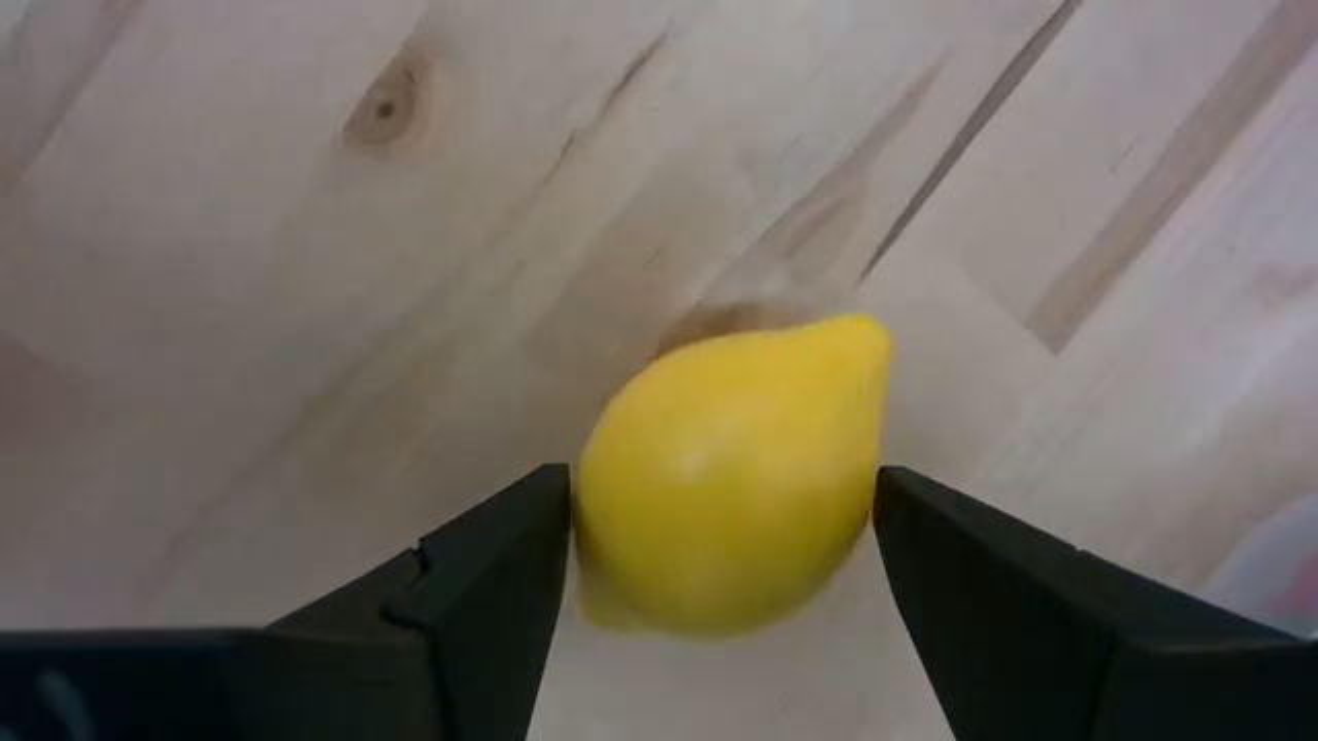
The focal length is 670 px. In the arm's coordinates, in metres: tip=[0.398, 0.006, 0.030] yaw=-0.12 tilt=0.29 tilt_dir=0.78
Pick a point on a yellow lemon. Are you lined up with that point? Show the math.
Yellow lemon: pixel (734, 464)
Going straight down, the gripper lands at: (726, 492)
Offset right in the image ≈ -0.002 m
Offset up in the image ≈ 0.008 m
Image right, in the arm's axes = (cos(yaw), sin(yaw)) = (cos(-0.12), sin(-0.12)) = (0.993, -0.120)
Image up, in the arm's axes = (-sin(yaw), cos(yaw)) = (0.120, 0.993)
Move = offset right · image right + offset up · image up = -0.002 · (0.993, -0.120) + 0.008 · (0.120, 0.993) = (-0.001, 0.008) m
Target = tip + move = (0.398, 0.006) + (-0.001, 0.008) = (0.397, 0.014) m
Distance to move = √((-0.001)² + 0.008²) = 0.008 m
Lined up (within 0.02 m)? 0.008 < 0.02, so yes
